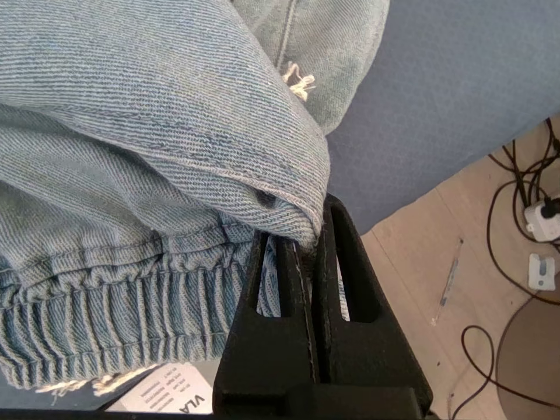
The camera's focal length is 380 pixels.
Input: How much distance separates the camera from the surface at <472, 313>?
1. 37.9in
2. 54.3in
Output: 1.
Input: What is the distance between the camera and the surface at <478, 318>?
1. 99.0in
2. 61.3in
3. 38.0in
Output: 3.
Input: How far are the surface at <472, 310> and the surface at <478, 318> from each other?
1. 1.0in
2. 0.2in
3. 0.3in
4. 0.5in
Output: 1.
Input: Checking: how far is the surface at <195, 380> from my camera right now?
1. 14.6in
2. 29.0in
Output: 1.
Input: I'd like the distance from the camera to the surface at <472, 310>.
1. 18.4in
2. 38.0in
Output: 2.
